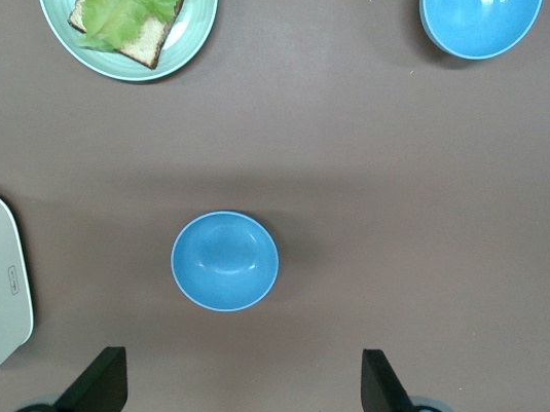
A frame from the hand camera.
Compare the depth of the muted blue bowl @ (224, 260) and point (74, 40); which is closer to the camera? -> point (74, 40)
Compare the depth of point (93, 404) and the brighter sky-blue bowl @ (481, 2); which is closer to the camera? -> point (93, 404)
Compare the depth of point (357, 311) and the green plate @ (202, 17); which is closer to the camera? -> green plate @ (202, 17)
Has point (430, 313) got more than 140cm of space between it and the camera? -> No
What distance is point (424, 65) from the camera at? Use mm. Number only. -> 491
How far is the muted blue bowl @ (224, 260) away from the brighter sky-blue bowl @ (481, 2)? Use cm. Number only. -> 44.8
